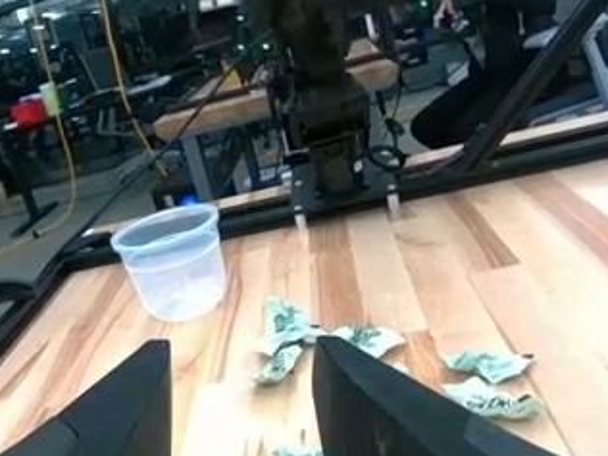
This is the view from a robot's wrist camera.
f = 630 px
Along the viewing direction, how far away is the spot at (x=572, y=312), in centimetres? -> 47 centimetres
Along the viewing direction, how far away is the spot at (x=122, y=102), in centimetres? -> 389 centimetres
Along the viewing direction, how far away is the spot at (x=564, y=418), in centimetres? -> 36 centimetres
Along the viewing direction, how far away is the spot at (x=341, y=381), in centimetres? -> 9 centimetres
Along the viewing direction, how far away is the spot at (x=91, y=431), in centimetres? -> 7 centimetres
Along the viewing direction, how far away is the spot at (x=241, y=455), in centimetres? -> 38 centimetres
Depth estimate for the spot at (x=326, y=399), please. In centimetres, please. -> 10 centimetres
